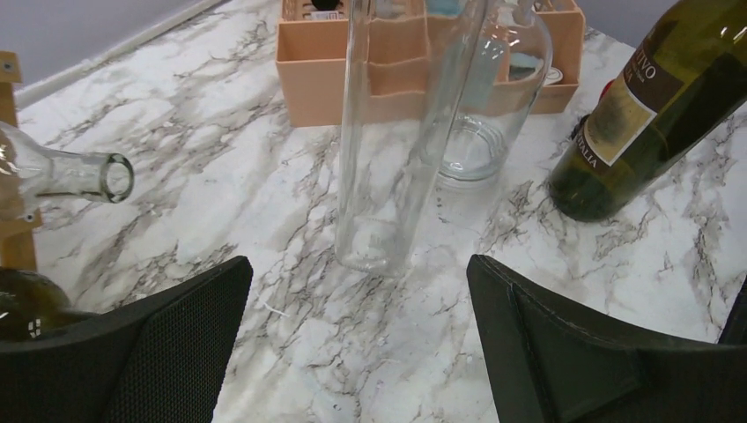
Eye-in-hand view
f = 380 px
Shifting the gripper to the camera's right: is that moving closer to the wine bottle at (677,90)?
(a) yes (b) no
a
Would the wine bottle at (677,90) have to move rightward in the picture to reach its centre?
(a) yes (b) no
b
